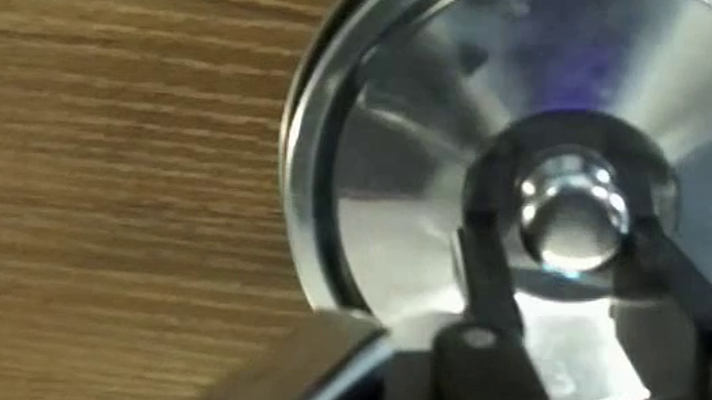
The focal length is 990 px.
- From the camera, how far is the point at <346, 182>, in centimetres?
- 18.1cm.
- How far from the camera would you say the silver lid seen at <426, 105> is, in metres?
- 0.172m.
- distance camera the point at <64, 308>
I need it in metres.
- 0.239m.
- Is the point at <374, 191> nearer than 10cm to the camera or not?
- No.
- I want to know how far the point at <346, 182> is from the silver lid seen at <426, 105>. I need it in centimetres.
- 2.1cm.
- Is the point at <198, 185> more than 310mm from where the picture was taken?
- No.
